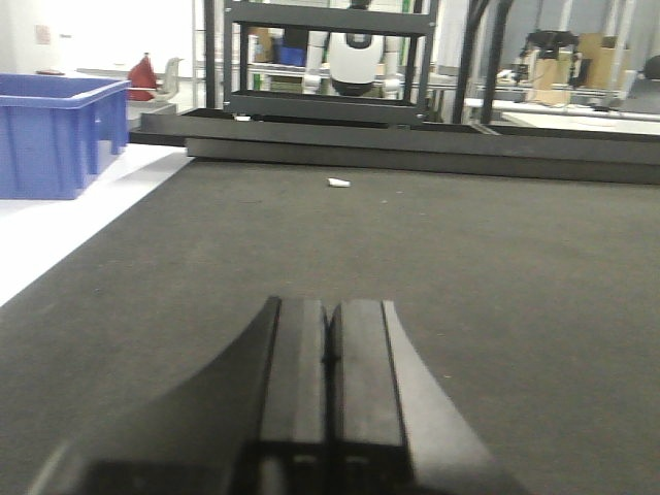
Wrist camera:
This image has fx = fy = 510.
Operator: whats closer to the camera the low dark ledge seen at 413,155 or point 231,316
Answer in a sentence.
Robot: Comparing the low dark ledge seen at 413,155 and point 231,316, the smaller distance from the camera belongs to point 231,316.
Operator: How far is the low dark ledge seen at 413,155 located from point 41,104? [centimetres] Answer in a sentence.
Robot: Taking depth into account, the low dark ledge seen at 413,155 and point 41,104 are 65.0 cm apart.
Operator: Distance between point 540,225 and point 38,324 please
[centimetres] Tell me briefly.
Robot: From point 540,225 to point 38,324 it is 64.3 cm.
